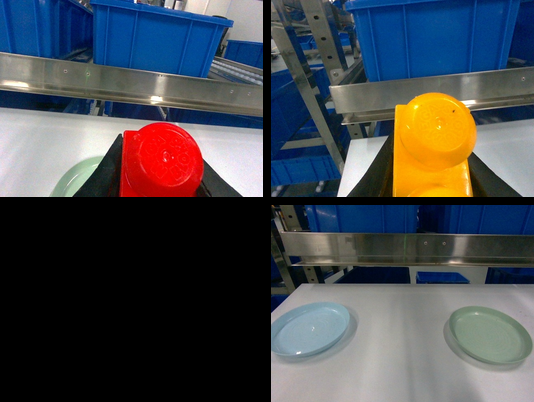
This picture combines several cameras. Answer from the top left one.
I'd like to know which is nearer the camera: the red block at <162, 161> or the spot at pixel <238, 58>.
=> red block at <162, 161>
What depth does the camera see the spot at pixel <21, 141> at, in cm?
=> 40.0
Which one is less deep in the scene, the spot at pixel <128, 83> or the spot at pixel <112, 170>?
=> spot at pixel <112, 170>
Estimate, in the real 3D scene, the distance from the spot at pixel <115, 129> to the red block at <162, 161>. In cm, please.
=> 43.1
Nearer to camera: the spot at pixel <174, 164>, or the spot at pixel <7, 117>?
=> spot at pixel <174, 164>
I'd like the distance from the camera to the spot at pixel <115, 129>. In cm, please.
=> 48.4
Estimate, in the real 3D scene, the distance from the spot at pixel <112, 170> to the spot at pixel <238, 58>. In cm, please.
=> 155.8
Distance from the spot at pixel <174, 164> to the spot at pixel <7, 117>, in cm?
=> 54.7
